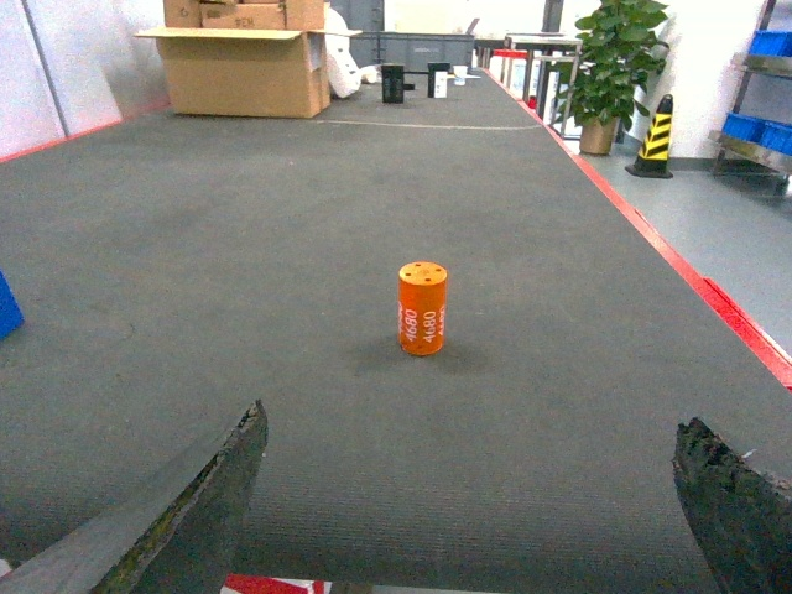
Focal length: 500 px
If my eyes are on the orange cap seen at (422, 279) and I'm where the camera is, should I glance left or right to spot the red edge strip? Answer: right
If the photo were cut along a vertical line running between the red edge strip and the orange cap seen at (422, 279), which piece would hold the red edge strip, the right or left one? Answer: right
